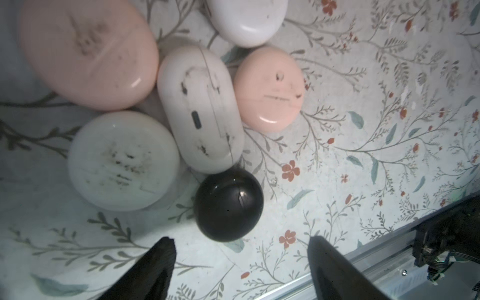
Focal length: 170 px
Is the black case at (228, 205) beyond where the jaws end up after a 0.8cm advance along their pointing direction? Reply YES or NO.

YES

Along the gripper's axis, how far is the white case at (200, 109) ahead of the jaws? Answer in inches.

around 0.9in

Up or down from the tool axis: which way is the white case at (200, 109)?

up

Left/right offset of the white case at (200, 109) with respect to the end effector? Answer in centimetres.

2.0cm to the left

